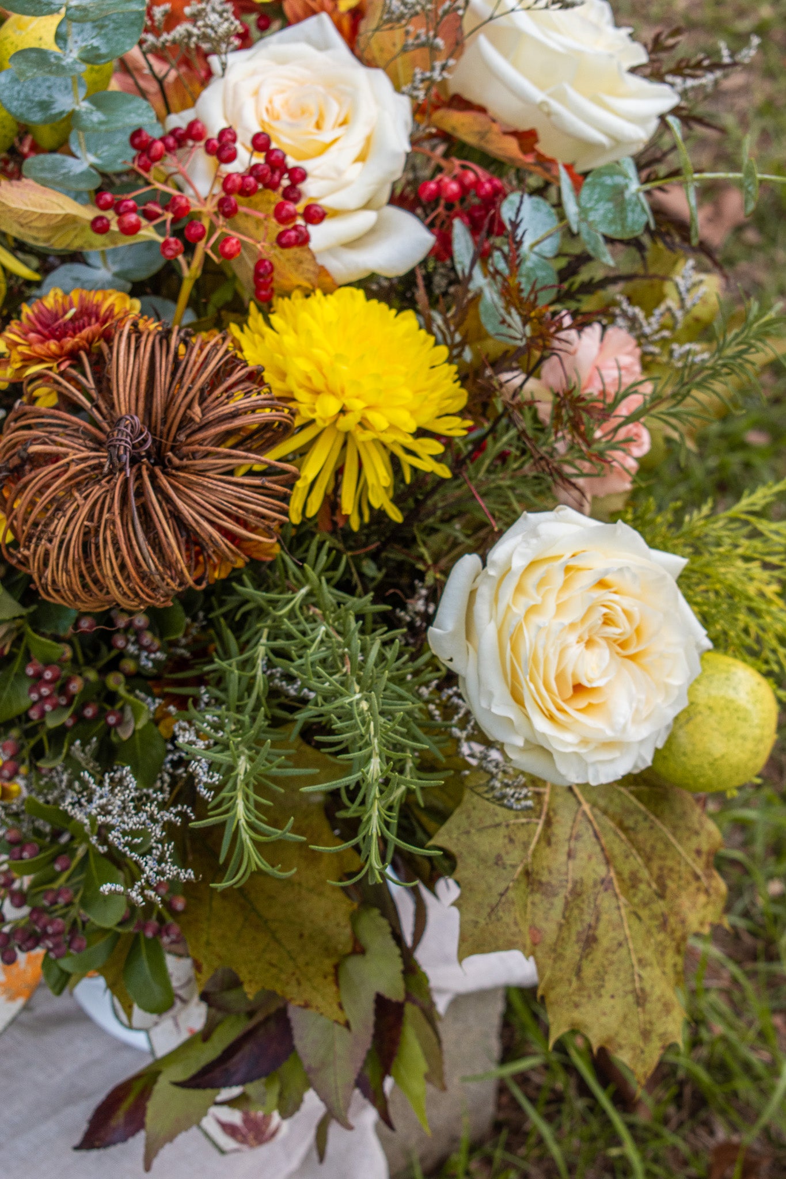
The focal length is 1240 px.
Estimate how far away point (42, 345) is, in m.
0.38
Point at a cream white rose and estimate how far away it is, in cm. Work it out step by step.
Location: (570, 646)
Opposite edges: (507, 533), (644, 769)
Size in pixels = √((644 - 507)² + (769 - 533)²) = 273 px
Real size ≈ 8.5 cm
Distance from the camera = focal length · real size / size in pixels = 1240 · 8.5 / 273 = 38.6 cm
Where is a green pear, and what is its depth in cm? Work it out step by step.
Location: (720, 729)
Opposite edges: (688, 789), (752, 668)
Size in pixels = √((752 - 688)² + (789 - 668)²) = 137 px
Real size ≈ 4.9 cm
Distance from the camera = focal length · real size / size in pixels = 1240 · 4.9 / 137 = 44.4 cm
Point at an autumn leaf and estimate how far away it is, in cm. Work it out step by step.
Location: (592, 902)
Opposite edges: (469, 791), (681, 1027)
Size in pixels = √((681 - 469)² + (1027 - 791)²) = 317 px
Real size ≈ 12.0 cm
Distance from the camera = focal length · real size / size in pixels = 1240 · 12.0 / 317 = 46.9 cm
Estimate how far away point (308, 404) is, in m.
0.38
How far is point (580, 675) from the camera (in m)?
0.39
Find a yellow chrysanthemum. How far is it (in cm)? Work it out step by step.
Location: (355, 395)
Opposite edges: (306, 296), (399, 520)
Size in pixels = √((399 - 306)² + (520 - 296)²) = 243 px
Real size ≈ 7.6 cm
Distance from the camera = focal length · real size / size in pixels = 1240 · 7.6 / 243 = 38.8 cm
